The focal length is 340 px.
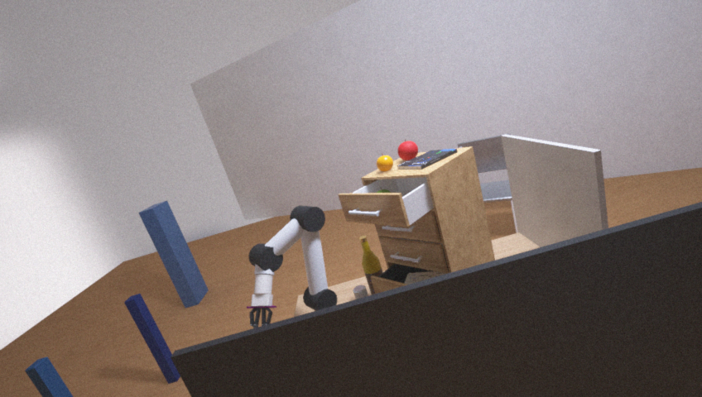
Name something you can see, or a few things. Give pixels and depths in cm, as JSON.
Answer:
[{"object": "book", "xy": [426, 159], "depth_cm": 113.5}]

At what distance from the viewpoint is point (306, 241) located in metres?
1.326

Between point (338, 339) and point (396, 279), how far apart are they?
64.2 centimetres

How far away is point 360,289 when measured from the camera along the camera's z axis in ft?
4.413

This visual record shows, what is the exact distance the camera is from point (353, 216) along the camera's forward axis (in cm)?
111.6

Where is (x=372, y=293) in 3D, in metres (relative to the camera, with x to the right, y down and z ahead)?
(0.090, 0.404, 1.445)

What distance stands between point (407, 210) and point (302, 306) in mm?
895

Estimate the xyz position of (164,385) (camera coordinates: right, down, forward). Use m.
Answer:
(-1.297, 1.297, 2.355)

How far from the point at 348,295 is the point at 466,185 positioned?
776 millimetres

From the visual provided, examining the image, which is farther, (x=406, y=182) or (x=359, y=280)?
(x=359, y=280)

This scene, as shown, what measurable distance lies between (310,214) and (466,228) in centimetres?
56.6

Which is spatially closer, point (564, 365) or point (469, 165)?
point (564, 365)

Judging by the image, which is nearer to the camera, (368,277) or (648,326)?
(648,326)

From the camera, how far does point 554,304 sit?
2.295ft

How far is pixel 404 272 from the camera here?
1346mm

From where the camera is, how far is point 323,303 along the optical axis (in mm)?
1343

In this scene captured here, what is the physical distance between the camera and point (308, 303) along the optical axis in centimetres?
138.1

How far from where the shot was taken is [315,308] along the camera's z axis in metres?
1.343
